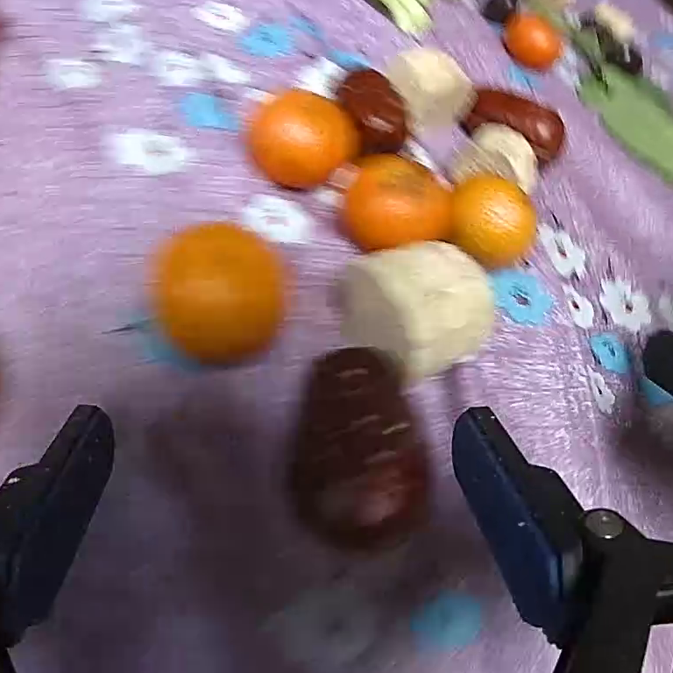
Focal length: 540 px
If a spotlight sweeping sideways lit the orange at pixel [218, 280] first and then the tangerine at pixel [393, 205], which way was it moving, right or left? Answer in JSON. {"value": "right"}
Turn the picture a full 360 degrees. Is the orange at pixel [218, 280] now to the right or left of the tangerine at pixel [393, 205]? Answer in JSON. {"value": "left"}
